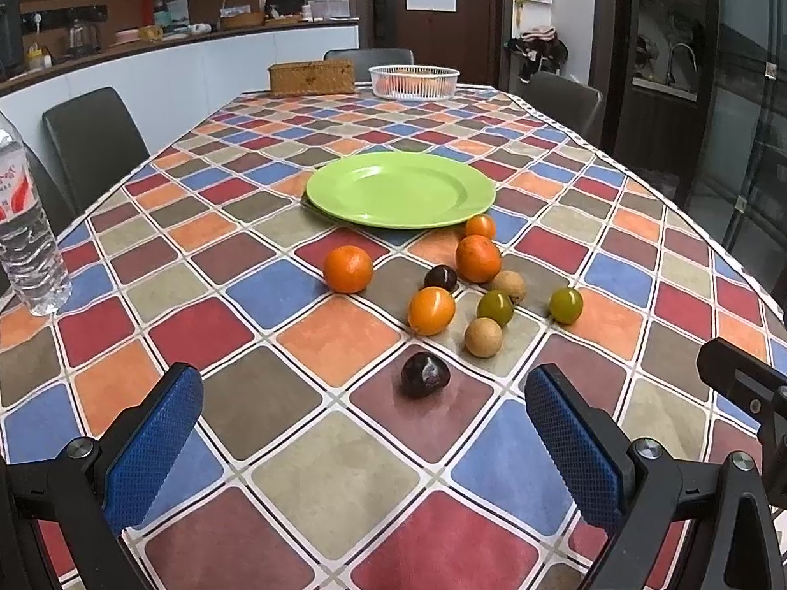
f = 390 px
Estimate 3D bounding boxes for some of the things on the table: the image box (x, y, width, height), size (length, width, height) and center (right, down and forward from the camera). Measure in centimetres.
dark purple plum: [401, 352, 49, 47]; [2.6, 2.0, 2.2]; [1.8, 5.1, 23.4] cm
orange fruit: [408, 287, 48, 49]; [3.1, 2.4, 2.7]; [2.7, 1.6, 27.5] cm

